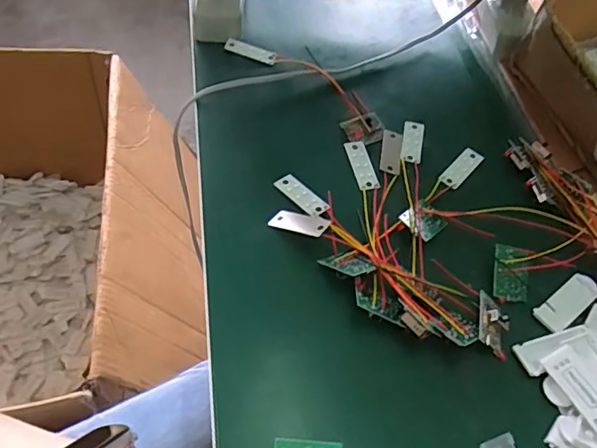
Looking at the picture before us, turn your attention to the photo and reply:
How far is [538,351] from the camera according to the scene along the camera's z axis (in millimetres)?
327

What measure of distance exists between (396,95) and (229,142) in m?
0.153

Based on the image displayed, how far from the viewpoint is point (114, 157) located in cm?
68.9

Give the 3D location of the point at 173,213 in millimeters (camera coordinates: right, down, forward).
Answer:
(-184, -16, 781)

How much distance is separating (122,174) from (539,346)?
549 millimetres

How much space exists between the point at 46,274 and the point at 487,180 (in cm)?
84.0

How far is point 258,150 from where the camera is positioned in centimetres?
41.4

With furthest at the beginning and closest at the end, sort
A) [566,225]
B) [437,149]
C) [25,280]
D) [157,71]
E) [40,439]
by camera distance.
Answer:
1. [157,71]
2. [25,280]
3. [437,149]
4. [566,225]
5. [40,439]

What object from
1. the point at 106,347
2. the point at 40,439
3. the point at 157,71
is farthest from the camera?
the point at 157,71

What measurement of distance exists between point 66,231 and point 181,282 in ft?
1.307

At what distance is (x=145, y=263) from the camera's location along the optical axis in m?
0.667

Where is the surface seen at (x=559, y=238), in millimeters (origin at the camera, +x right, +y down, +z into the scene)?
(178, 10, 362)

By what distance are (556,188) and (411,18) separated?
0.227m

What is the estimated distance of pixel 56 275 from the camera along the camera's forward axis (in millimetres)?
981

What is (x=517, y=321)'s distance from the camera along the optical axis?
0.345 meters

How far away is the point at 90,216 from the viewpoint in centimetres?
102.5

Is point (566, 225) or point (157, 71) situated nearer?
point (566, 225)

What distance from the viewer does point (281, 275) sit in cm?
37.3

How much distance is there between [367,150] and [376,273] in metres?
0.123

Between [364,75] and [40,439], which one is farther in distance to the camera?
[364,75]

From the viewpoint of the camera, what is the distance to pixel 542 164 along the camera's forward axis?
0.405m

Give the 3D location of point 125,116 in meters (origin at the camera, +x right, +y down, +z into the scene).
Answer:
(-0.247, -0.153, 0.756)
